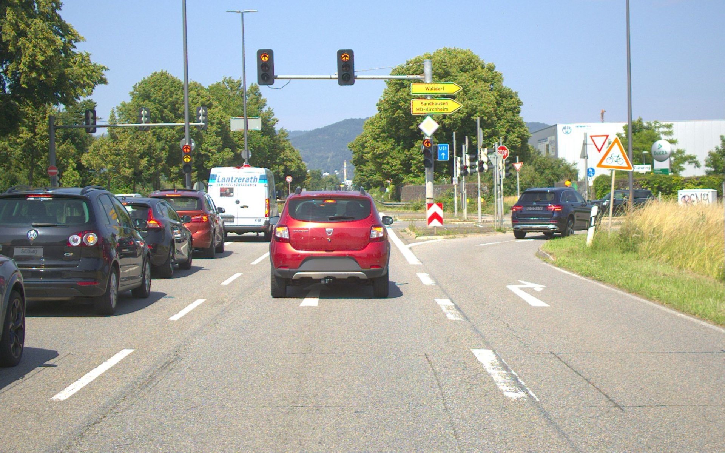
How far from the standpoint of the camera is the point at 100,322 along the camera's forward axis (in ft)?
50.0

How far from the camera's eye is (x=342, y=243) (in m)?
18.1

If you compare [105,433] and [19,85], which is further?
[19,85]

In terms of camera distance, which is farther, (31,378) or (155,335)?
(155,335)

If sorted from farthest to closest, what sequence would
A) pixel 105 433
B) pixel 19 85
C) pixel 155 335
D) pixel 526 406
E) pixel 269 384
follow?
pixel 19 85 > pixel 155 335 > pixel 269 384 > pixel 526 406 > pixel 105 433

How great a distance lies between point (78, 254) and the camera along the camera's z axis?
1543 centimetres

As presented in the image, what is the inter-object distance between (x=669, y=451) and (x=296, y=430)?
2327mm

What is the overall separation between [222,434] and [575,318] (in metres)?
8.20

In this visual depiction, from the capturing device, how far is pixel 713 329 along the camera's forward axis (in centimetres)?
1438

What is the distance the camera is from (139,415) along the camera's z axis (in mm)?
8979

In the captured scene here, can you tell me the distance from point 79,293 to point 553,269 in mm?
12093

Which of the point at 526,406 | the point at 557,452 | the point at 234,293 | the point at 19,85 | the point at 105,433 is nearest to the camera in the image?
the point at 557,452

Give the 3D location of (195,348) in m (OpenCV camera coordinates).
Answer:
(-1.62, 1.24, 12.74)

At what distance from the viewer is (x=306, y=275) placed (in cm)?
1810

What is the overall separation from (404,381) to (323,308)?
6.37m

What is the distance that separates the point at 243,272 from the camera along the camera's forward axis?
24.1 metres

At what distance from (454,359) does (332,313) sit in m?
4.65

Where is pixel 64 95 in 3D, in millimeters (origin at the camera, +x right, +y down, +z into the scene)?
(-16297, -6919, 71198)

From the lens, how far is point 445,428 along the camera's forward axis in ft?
27.7

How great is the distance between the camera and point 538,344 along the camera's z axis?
13036 mm

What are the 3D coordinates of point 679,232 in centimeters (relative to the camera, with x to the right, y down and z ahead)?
(685, 23, 2770)

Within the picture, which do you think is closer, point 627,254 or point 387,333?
point 387,333

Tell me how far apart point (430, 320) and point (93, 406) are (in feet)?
23.1
